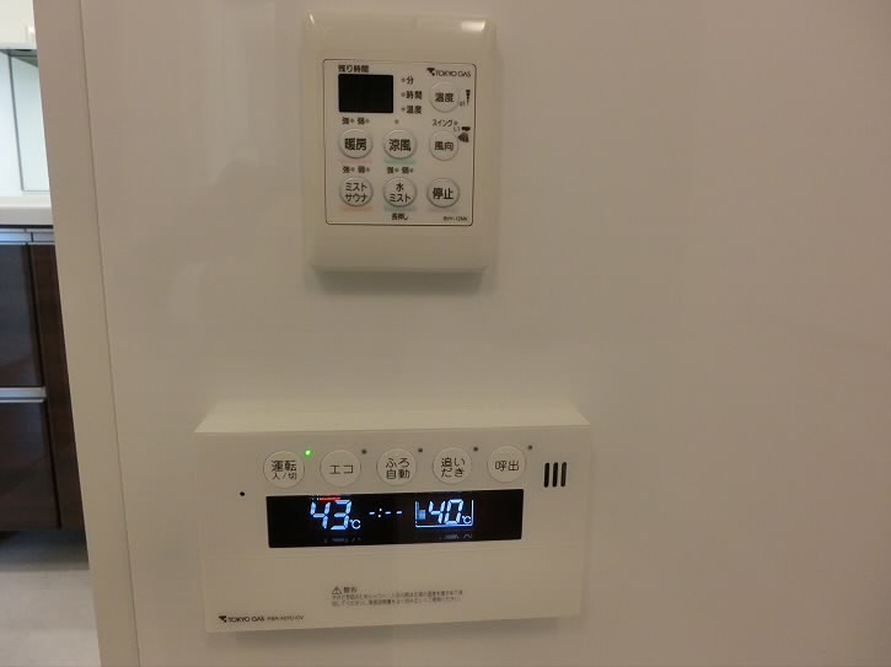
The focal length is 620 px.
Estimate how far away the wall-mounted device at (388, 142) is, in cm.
30.8
